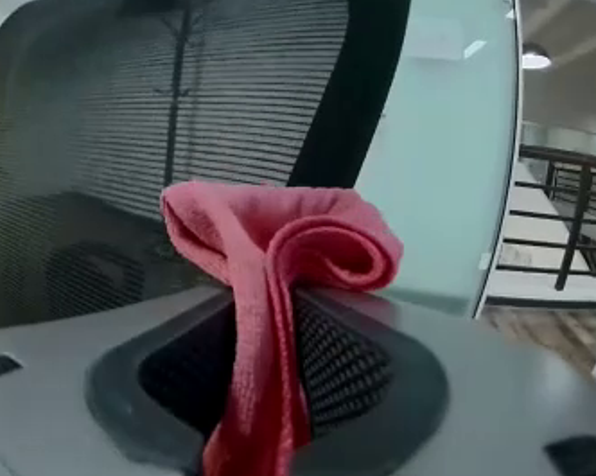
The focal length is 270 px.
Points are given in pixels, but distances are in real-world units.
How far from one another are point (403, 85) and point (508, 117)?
565 millimetres

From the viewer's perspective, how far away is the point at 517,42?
0.91m

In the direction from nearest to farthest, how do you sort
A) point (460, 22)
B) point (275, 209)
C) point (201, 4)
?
point (275, 209)
point (201, 4)
point (460, 22)

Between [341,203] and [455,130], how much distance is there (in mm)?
1373

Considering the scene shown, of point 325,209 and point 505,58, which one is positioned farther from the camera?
point 505,58

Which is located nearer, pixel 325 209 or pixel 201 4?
pixel 325 209

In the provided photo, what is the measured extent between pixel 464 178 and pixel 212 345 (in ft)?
4.74

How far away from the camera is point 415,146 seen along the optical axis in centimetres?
123.0

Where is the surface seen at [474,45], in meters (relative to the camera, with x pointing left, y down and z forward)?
(-0.915, -0.869, 0.978)

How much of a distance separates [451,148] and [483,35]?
612 mm

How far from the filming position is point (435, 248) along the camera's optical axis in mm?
1375

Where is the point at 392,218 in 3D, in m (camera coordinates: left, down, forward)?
(-0.484, -0.087, 1.378)

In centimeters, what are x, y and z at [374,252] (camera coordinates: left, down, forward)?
(-2.9, 0.6, 10.6)

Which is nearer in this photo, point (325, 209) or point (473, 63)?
point (325, 209)

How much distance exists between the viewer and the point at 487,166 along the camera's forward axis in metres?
1.17

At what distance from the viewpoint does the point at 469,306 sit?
143.7cm

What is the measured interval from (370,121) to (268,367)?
0.456 feet

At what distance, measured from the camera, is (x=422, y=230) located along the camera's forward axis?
1.36 m

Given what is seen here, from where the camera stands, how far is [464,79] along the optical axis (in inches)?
41.55

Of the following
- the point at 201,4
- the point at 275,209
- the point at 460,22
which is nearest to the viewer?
the point at 275,209

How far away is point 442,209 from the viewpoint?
1299mm

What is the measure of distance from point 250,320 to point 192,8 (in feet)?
0.84

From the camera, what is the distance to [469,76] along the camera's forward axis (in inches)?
40.99
